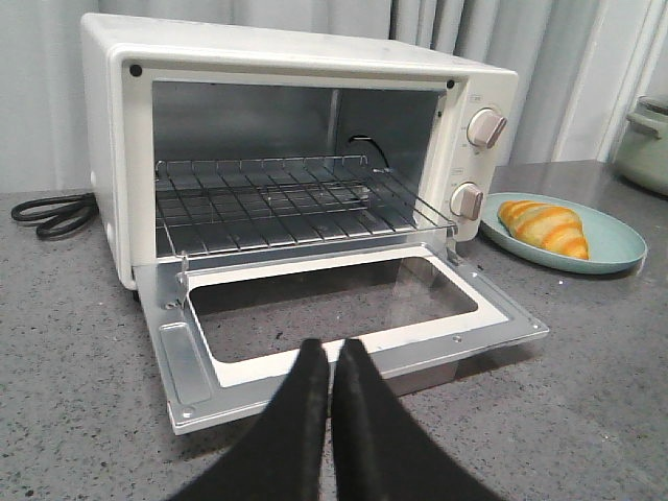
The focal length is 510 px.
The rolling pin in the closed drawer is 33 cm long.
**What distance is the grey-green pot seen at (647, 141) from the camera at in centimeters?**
about 88.9 centimeters

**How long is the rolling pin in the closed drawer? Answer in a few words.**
33 cm

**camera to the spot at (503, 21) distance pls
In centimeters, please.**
about 80.5 centimeters

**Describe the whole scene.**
A white toaster oven stands on a grey speckled surface with its door open, showing an empty wire rack inside. To its right, a golden-brown bread roll or pastry sits on a pale green plate, with part of a grey-green pot at the edge of the view. A black cord lies to the left, and dark gripper fingers reach in from the bottom.

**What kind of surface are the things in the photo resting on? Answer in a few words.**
A grey speckled countertop

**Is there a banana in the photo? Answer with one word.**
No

